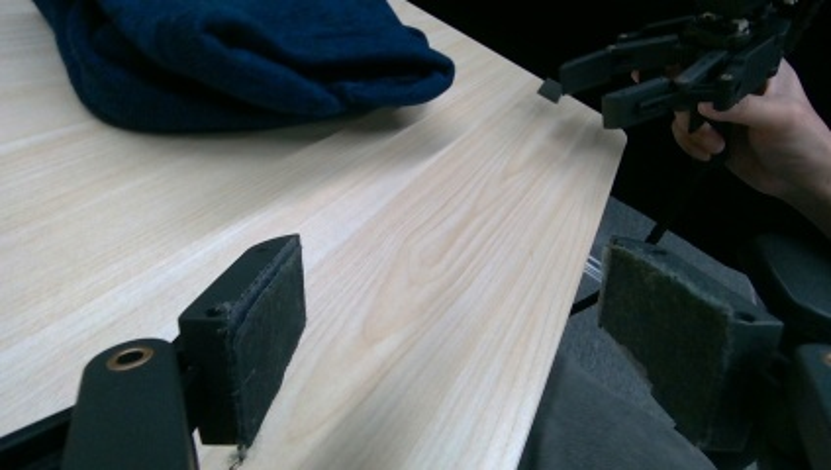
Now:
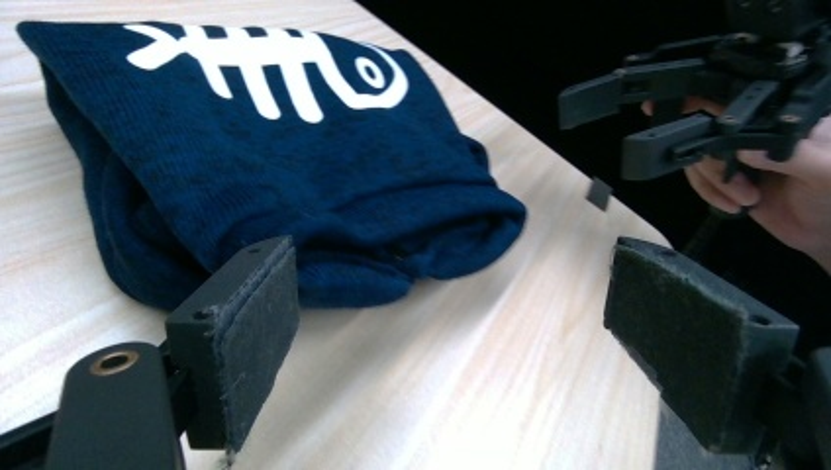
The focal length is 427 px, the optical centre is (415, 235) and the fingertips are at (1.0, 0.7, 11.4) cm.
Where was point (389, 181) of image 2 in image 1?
[319, 31]
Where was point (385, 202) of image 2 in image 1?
[312, 39]
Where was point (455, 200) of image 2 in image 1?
[378, 42]
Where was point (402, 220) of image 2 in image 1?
[326, 49]
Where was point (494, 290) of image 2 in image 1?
[435, 145]
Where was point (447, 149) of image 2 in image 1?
[377, 16]
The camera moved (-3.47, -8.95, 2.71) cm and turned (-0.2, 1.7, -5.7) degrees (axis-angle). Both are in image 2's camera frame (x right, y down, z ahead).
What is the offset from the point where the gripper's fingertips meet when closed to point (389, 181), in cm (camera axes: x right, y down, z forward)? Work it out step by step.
Same point in image 1: (319, 31)
Lens distortion: small
With the camera's turn undone = (319, 31) rotated by (0.2, -1.7, 5.7) degrees = (326, 19)
Disparity in y = 19 − 181 = -162 px
Pixels from centre = 19 − 235 = -216 px
Depth = (focal length × move down − pixels from centre × move ahead) ÷ disparity = (427 × (-8.95) − (-216) × 2.71) ÷ (-162) = (-3821.65 − (-585.36)) ÷ (-162) = -3236.29 ÷ (-162) = 20.0 cm
Right of the camera = (x − centre x) × depth ÷ focal length = (389 − 415) × 20.0 ÷ 427 = -1.2 cm
Down from the camera = (y − centre y) × depth ÷ focal length = (181 − 235) × 20.0 ÷ 427 = -2.5 cm
From the fingertips = (right, down, depth) − fingertips = (-1.2, -2.5, 20.0) − (1.0, 0.7, 11.4) = (-2.2, -3.2, 8.6) cm
Between the fingers? no
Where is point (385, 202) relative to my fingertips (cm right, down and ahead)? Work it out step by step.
Same point in image 1: (312, 39)
Lens distortion: small
With the camera's turn undone = (312, 39) rotated by (0.2, -1.7, 5.7) degrees = (319, 26)
Disparity in y = 26 − 202 = -176 px
Pixels from centre = 26 − 235 = -209 px
Depth = (focal length × move down − pixels from centre × move ahead) ÷ disparity = (427 × (-8.95) − (-209) × 2.71) ÷ (-176) = (-3821.65 − (-566.39)) ÷ (-176) = -3255.26 ÷ (-176) = 18.5 cm
Right of the camera = (x − centre x) × depth ÷ focal length = (385 − 415) × 18.5 ÷ 427 = -1.3 cm
Down from the camera = (y − centre y) × depth ÷ focal length = (202 − 235) × 18.5 ÷ 427 = -1.4 cm
From the fingertips = (right, down, depth) − fingertips = (-1.3, -1.4, 18.5) − (1.0, 0.7, 11.4) = (-2.3, -2.1, 7.1) cm
Between the fingers? no
